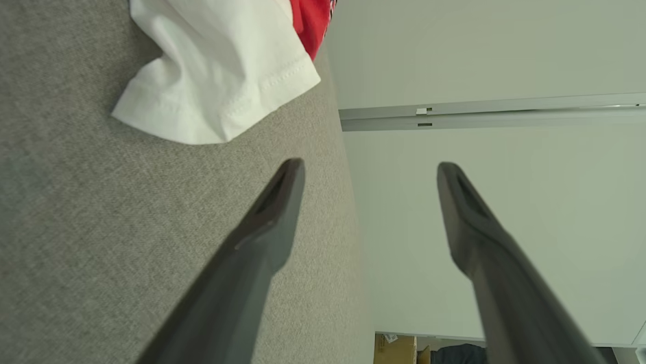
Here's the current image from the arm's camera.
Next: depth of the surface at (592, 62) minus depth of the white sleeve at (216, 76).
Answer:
41.8 cm
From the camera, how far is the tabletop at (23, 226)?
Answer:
11.1 cm
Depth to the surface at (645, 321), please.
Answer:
102.0 cm
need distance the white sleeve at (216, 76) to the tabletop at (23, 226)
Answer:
8.0 cm
